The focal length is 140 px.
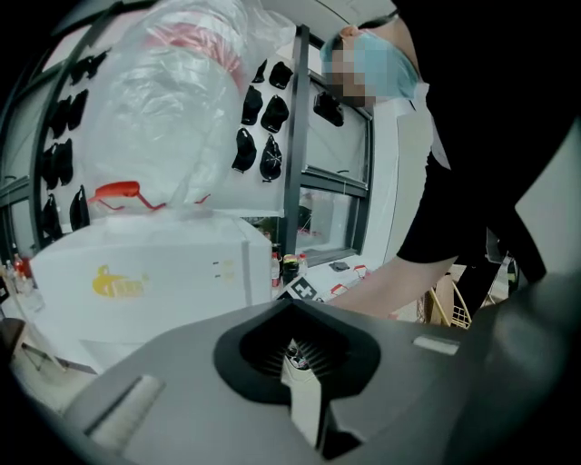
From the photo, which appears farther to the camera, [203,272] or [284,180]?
[284,180]

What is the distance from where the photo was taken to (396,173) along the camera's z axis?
1.00 m

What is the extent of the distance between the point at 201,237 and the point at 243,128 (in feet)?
2.63

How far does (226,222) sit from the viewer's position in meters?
0.17

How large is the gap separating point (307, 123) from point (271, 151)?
1.124 ft

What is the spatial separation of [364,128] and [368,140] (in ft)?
0.43

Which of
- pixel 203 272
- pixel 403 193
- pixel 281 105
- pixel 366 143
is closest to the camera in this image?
pixel 203 272

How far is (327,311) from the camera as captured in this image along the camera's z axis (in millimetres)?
84

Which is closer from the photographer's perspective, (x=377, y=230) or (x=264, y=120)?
(x=264, y=120)

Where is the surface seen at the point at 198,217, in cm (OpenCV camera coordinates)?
(-12.9, -2.0, 17.1)

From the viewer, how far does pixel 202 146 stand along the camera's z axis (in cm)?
12.8

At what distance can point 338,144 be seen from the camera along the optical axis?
0.94 metres

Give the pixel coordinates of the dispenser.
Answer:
(136,272)

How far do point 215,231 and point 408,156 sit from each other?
58.79 inches

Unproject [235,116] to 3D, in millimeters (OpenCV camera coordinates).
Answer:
(-85, -179, 167)

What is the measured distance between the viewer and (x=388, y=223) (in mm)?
1104

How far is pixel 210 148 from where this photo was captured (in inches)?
5.47

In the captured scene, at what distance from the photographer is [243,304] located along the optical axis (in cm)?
13.3
